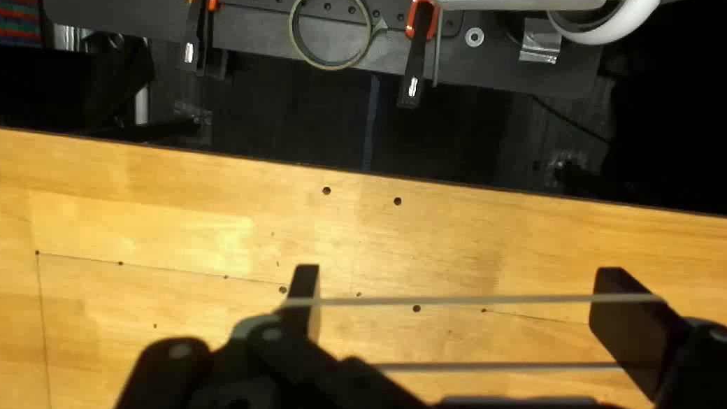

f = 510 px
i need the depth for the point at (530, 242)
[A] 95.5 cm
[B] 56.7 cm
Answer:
[B]
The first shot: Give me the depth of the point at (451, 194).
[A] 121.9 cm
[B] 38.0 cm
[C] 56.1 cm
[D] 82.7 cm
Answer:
[C]
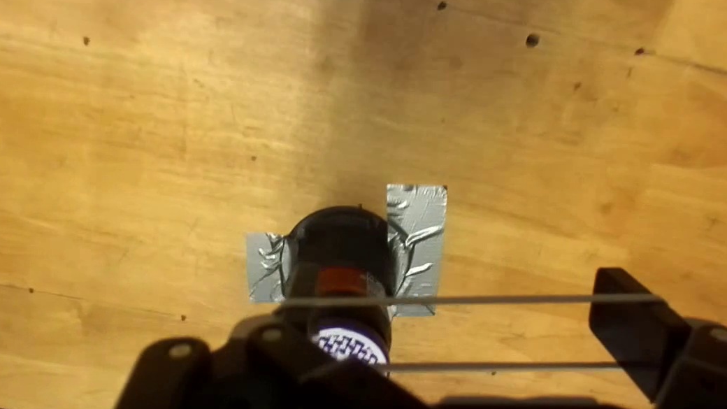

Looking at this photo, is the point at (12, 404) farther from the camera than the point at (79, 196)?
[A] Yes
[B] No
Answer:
[A]
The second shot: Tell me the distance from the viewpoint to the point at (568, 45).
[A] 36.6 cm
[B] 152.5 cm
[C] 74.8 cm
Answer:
[A]
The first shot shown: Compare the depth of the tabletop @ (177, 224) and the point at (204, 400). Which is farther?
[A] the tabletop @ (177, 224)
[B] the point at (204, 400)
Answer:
[A]
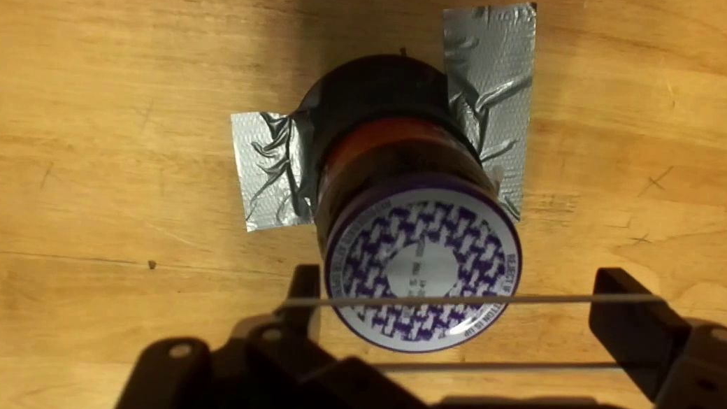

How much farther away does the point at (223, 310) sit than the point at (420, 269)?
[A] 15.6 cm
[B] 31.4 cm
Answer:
[A]
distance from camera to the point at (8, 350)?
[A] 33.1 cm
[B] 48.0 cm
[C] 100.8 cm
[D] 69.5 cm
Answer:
[A]
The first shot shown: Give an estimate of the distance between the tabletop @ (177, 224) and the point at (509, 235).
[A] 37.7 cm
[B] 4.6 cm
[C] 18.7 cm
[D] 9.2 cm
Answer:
[A]
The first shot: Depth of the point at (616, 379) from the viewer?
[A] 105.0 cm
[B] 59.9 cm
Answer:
[B]
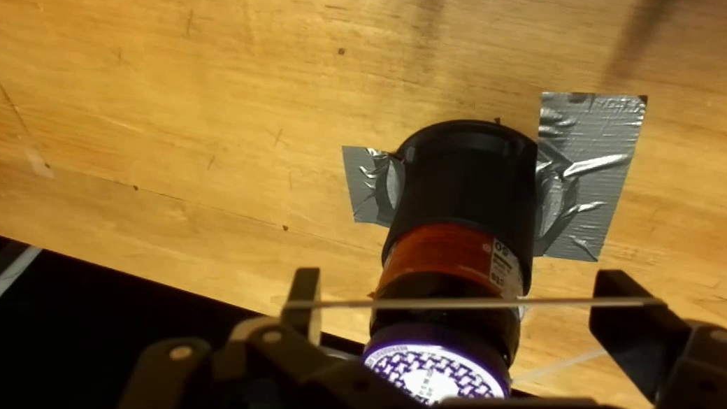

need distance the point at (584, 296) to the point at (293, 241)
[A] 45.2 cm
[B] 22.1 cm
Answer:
[B]
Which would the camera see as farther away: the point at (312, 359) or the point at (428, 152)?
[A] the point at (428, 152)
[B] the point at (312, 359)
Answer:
[A]
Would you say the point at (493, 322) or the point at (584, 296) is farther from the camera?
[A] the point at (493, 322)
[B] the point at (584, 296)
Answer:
[B]
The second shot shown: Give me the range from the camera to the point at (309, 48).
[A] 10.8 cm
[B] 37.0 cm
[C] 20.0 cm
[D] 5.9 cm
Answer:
[B]
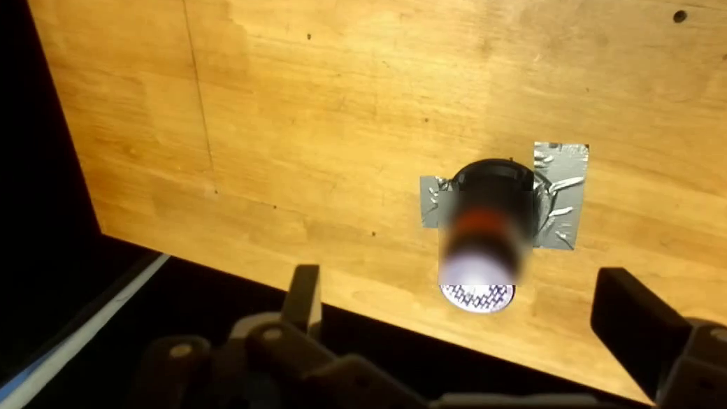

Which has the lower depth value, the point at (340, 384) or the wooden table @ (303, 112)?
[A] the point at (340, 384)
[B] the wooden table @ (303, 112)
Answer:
[A]
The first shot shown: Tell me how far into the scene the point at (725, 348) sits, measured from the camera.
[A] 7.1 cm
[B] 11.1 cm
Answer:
[B]
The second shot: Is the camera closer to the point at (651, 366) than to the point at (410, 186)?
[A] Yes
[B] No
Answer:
[A]
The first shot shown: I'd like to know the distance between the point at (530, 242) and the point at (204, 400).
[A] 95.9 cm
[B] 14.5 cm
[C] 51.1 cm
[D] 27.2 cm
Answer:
[C]
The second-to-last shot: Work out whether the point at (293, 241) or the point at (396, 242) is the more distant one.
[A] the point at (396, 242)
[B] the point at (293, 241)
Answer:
[B]
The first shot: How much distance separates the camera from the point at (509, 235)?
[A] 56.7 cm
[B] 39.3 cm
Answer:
[A]
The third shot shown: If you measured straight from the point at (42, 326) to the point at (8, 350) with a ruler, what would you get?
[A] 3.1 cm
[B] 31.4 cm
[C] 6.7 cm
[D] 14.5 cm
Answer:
[A]
